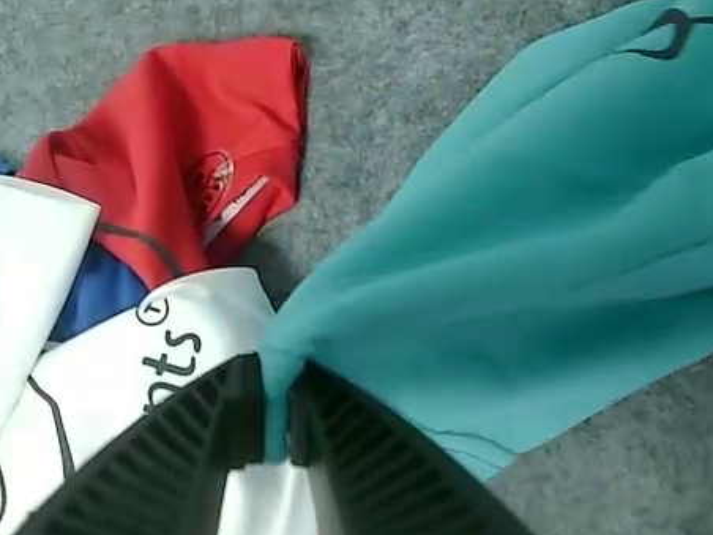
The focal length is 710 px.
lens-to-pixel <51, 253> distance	23.4cm
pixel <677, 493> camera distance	25.6cm
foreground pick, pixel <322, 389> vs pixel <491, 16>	pixel <322, 389>
